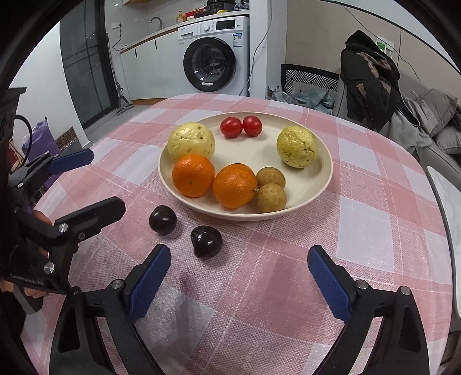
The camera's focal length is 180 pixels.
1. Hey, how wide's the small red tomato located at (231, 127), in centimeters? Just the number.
3.2
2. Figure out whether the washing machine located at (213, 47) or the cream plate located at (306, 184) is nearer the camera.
cream plate
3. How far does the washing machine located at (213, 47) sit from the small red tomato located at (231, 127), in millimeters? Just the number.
1391
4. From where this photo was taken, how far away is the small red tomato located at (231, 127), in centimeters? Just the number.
23.5
